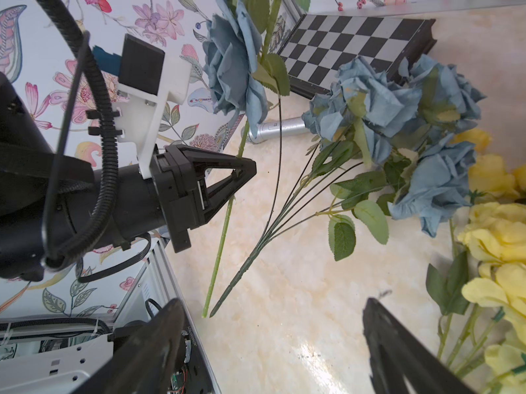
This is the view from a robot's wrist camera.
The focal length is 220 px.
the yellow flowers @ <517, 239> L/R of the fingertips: right
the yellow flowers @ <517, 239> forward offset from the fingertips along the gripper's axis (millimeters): 77
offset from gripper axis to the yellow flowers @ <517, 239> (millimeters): 191 to the right, 22 down
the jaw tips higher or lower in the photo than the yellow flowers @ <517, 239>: lower
